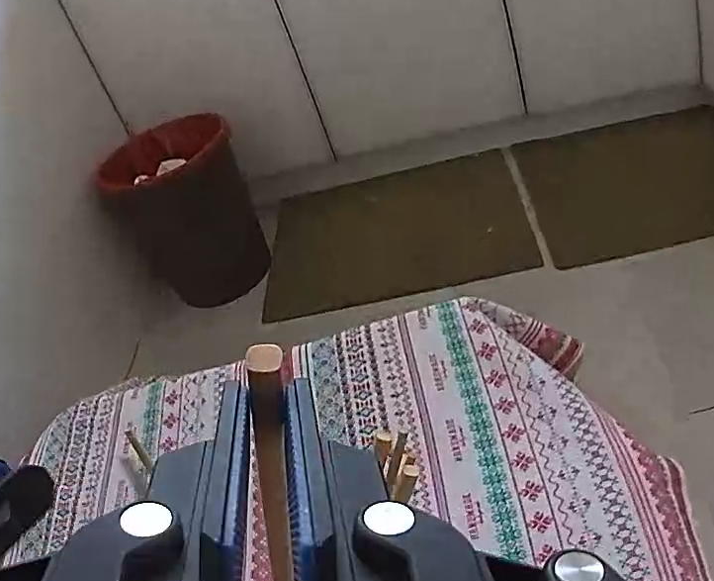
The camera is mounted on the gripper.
Point (x=267, y=135) sits 120.6 centimetres from the camera.
From the viewpoint of this photo, point (x=113, y=550) is 6.9 centimetres away.
The estimated depth of point (x=502, y=207) from the camera is 111.9 centimetres.
From the viewpoint of this photo, point (x=151, y=308) is 117.5 centimetres away.
